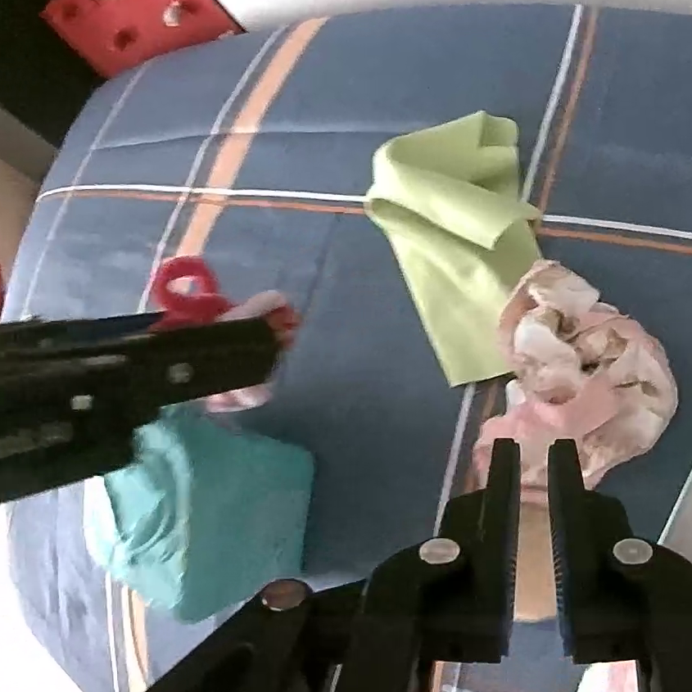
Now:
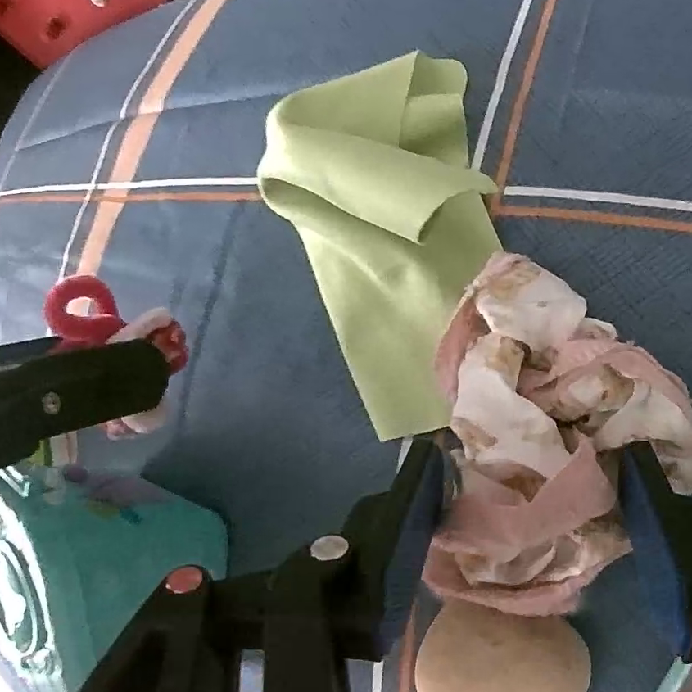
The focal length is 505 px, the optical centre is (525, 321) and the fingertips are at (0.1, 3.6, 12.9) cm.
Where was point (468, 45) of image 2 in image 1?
[518, 106]
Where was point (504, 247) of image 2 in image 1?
[544, 256]
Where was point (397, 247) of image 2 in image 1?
[470, 252]
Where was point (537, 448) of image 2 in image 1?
[571, 370]
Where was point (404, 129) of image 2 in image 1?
[476, 170]
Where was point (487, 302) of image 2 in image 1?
[536, 287]
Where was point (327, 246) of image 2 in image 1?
[414, 250]
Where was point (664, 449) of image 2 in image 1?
[645, 390]
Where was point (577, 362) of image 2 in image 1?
[593, 324]
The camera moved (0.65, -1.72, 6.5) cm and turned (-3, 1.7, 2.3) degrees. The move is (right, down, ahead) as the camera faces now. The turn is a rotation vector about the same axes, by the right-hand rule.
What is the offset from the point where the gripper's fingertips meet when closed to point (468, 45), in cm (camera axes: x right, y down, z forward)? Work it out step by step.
Match in image 1: (518, 106)
Lens distortion: too large to triangulate
Depth ≈ 17.3 cm
Right of the camera ≈ -2.2 cm
Down from the camera ≈ -10.7 cm
From the fingertips = (right, down, depth) - fingertips = (-2.2, -10.7, 17.3) - (0.1, 3.6, 12.9) = (-2.3, -14.3, 4.4) cm
If I closed now, would that point be between the fingertips? no
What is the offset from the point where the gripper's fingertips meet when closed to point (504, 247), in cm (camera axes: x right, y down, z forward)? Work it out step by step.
Match in image 1: (544, 256)
Lens distortion: small
Corrected for the turn = (544, 256) rotated by (3, -1.7, -2.3) degrees = (526, 229)
Parallax in x = 526 - 504 = 22 px
Pixels from centre = 526 - 525 = 1 px
Depth = (focal length × move right - pixels from centre × move ahead) / parallax = (505 × 0.65 - 1 × 6.5) / 22 = (328.25 - 6.5) / 22 = 321.75 / 22 = 14.6 cm
Right of the camera = (x - centre x) × depth / focal length = (504 - 525) × 14.6 / 505 = -0.6 cm
Down from the camera = (y - centre y) × depth / focal length = (247 - 321) × 14.6 / 505 = -2.1 cm
From the fingertips = (right, down, depth) - fingertips = (-0.6, -2.1, 14.6) - (0.1, 3.6, 12.9) = (-0.7, -5.7, 1.7) cm
If I closed now, would that point be between the fingertips? no
